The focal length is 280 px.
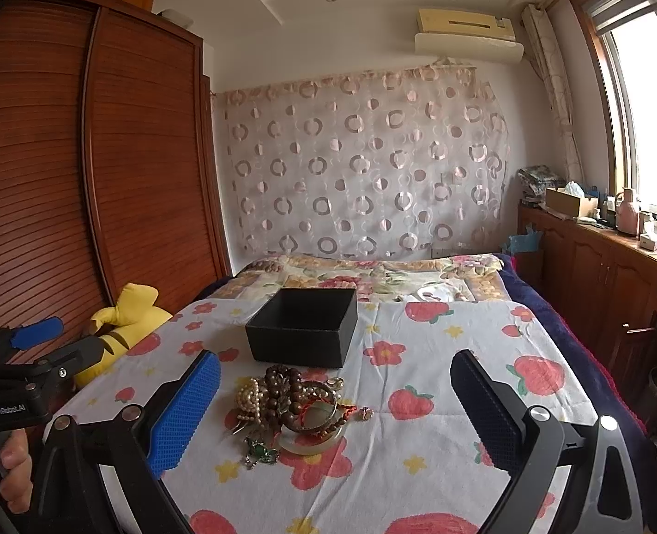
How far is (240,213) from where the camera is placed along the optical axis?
2359 millimetres

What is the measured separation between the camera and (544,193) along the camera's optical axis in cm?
155.9

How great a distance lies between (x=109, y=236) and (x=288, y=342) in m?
0.85

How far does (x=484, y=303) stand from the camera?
44.7 cm

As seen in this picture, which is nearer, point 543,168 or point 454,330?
point 454,330

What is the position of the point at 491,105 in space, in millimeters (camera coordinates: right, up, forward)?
(1245, 1263, 1676)

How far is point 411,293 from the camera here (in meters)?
1.13

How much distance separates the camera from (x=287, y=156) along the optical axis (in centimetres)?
213.8

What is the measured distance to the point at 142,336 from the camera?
25.89 inches

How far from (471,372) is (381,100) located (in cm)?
222.7

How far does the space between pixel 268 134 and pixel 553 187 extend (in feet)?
7.38

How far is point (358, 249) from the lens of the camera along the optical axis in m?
2.27

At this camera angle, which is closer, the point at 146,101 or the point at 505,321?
the point at 505,321

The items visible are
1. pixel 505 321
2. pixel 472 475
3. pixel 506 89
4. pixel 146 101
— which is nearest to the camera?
pixel 472 475

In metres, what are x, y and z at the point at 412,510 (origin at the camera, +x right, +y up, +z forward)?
(0.064, -0.187, 0.151)

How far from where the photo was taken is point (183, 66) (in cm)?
101.7

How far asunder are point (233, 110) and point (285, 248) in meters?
1.30

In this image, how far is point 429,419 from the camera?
243mm

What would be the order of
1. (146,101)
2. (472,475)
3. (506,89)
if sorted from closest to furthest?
(472,475) < (146,101) < (506,89)

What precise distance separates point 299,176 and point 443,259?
1.31 m

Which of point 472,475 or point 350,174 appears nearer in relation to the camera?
point 472,475

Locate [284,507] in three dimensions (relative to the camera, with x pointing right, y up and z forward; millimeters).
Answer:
(-37, -193, 166)

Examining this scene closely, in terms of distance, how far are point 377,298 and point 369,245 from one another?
116.5 centimetres
